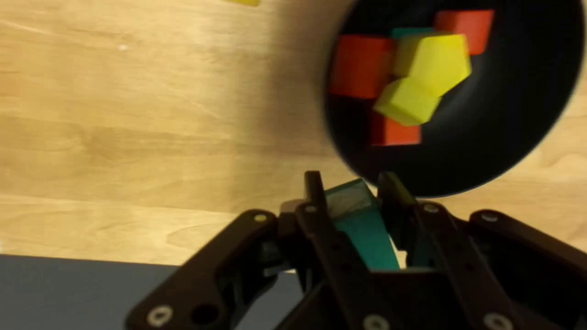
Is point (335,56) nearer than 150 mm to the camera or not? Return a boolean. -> false
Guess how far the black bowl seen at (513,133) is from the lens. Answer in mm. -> around 256 mm
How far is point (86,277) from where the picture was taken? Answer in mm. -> around 357 mm
